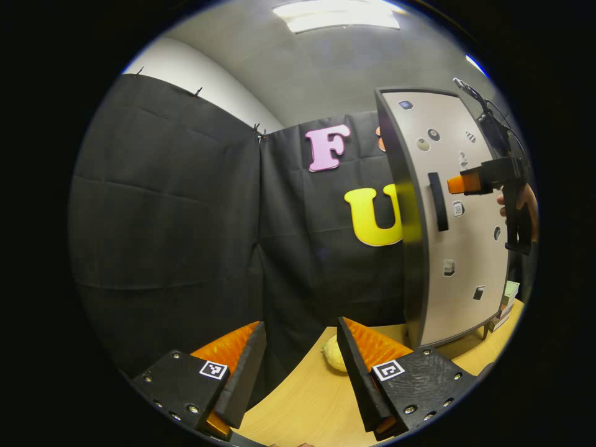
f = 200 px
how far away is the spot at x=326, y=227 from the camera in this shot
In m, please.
1.038
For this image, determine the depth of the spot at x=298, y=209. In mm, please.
1113
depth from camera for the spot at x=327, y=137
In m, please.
1.152
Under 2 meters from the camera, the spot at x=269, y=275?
yes
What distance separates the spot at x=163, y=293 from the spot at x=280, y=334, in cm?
77.2
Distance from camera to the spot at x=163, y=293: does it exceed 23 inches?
yes
